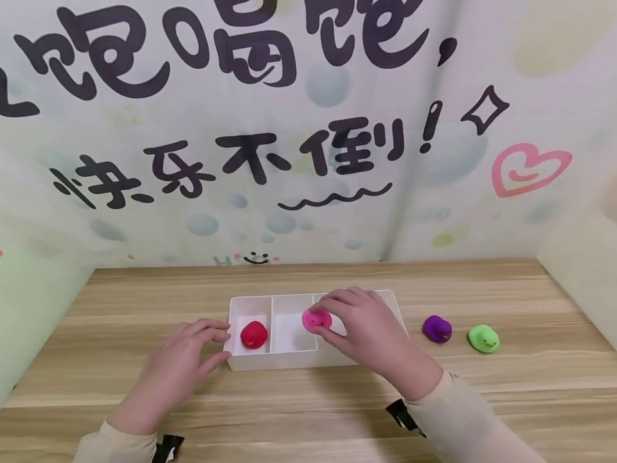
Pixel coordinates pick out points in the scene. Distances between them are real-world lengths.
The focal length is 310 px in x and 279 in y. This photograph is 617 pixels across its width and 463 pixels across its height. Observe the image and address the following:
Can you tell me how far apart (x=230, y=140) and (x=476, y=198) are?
46.3 cm

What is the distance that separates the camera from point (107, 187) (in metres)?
0.49

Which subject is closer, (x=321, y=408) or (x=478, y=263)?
(x=321, y=408)

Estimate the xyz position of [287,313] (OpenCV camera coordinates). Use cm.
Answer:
(-3.9, 17.2, 58.1)

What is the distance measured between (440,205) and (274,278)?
37.7cm

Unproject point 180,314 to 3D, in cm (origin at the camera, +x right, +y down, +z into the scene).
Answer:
(-24.7, 17.8, 58.9)

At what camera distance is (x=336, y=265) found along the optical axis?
27.87 inches

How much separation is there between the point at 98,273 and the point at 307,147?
572 millimetres

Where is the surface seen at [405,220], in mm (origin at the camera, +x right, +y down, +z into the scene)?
(191, -24, 611)

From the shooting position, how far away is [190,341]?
15.69 inches

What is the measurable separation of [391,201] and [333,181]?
12.5cm

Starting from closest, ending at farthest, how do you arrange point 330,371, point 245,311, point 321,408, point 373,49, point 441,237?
1. point 373,49
2. point 321,408
3. point 330,371
4. point 245,311
5. point 441,237

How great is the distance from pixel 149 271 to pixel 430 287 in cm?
62.1

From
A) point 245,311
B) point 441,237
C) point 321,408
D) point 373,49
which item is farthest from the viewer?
point 441,237

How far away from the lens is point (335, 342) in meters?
0.41

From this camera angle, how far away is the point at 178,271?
68.4cm

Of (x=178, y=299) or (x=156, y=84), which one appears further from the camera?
(x=178, y=299)

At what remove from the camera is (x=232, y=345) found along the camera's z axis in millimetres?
542

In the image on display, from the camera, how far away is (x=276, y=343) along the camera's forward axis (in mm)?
547

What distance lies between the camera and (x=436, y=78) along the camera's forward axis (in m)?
0.41

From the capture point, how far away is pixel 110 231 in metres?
0.58

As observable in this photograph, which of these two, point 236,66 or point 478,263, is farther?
point 478,263

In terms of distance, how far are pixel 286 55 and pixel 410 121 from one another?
201 millimetres
